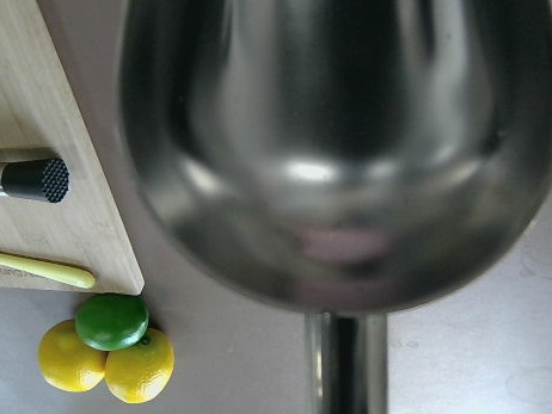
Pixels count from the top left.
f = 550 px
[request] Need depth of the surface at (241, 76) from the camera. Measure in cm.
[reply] Its depth is about 10.1 centimetres.
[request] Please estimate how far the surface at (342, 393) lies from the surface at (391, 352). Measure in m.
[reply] It comes to 0.470 metres.
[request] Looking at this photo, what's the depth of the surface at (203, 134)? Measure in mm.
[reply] That's 100 millimetres.
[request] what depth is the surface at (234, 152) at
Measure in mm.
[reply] Roughly 98 millimetres.
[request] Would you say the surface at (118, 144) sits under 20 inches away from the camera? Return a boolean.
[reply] true
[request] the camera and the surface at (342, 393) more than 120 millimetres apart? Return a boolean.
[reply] false
